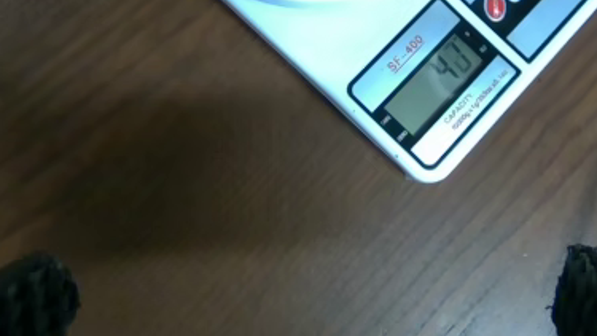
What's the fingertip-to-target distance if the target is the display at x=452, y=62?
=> Around 17 cm to the display at x=452, y=62.
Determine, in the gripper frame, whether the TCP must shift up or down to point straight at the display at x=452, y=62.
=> It's down in the gripper's frame.
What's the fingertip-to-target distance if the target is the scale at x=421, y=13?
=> Around 18 cm to the scale.
